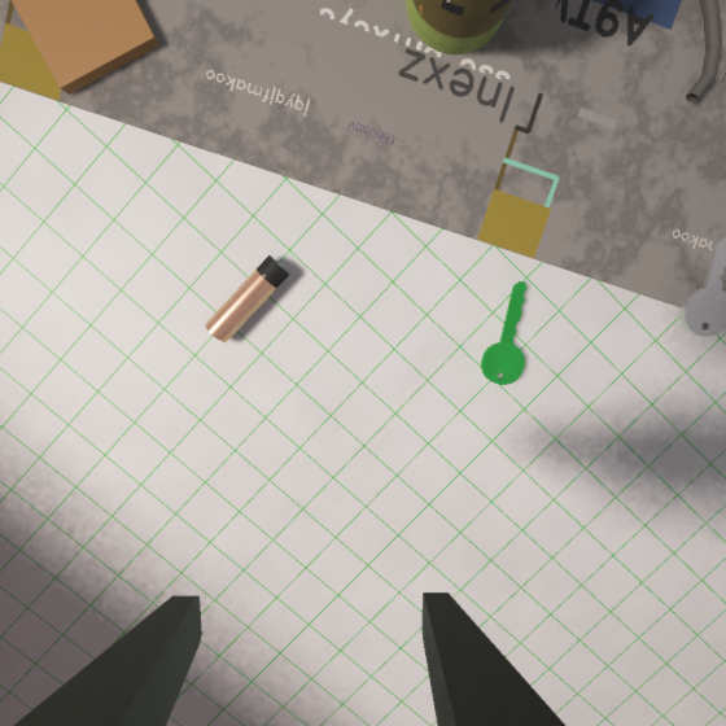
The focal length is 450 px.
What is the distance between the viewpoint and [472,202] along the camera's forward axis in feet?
0.780

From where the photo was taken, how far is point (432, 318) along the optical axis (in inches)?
9.73

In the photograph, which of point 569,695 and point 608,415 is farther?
point 569,695

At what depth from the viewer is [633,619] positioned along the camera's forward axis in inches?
10.79

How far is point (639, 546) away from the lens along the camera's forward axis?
268 millimetres

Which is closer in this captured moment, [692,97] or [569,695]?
[692,97]

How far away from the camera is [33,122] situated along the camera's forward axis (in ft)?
0.754

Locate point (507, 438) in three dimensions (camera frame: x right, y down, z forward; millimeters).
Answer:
(82, 43, 257)

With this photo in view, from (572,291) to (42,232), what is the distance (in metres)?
0.283

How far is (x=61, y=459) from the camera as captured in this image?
0.832ft

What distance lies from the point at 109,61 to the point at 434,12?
0.156m

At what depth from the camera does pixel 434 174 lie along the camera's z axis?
9.27 inches

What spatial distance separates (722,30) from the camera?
229 mm

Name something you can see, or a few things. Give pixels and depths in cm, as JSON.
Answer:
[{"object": "tile", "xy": [86, 36], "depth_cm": 21.7}, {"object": "battery", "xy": [246, 300], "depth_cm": 23.0}, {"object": "key", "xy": [506, 348], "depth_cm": 24.7}]

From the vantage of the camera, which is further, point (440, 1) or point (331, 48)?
point (331, 48)

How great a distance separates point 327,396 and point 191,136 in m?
0.151

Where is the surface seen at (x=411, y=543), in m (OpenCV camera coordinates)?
(0.028, 0.106, 0.265)

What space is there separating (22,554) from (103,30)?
282 millimetres
